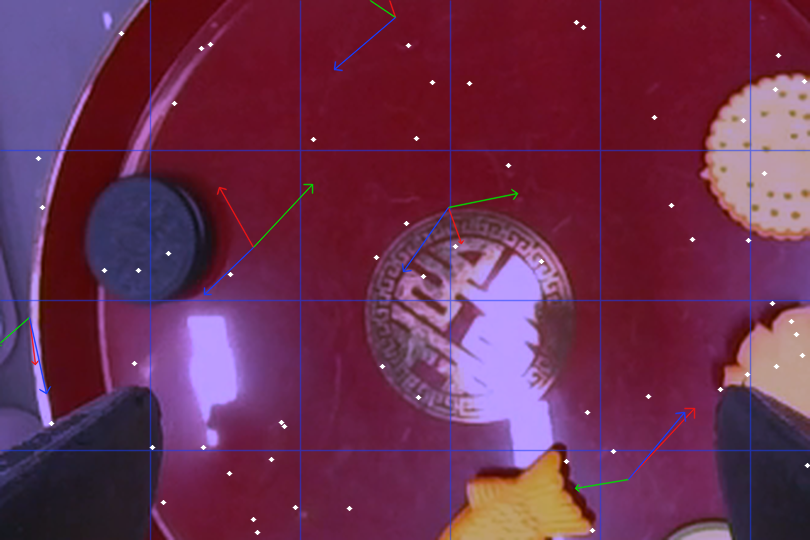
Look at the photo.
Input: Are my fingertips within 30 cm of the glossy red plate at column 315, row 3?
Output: yes
